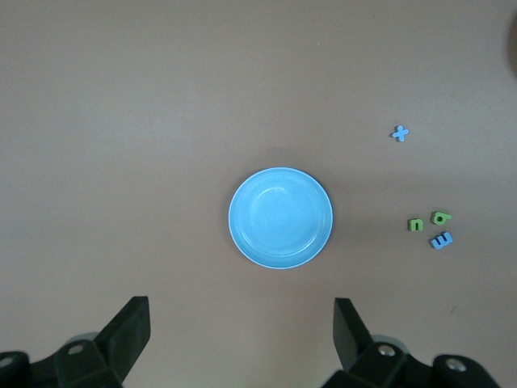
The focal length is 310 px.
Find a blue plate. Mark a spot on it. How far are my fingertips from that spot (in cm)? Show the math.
Where the fingertips would meet: pixel (241, 315), depth ~ 16.4 cm
Blue plate: pixel (281, 217), depth ~ 62.0 cm
Ahead = object depth - fingertip depth = 62.0 - 16.4 = 45.6 cm
Right of the fingertips ~ 5.1 cm
Down from the fingertips ~ -2.2 cm
Total distance = sqrt(ahead**2 + right**2 + down**2) = sqrt(45.6**2 + 5.1**2 + (-2.2)**2) = 45.9 cm
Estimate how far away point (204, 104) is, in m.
0.595
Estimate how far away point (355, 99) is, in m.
0.588
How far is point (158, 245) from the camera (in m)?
0.639
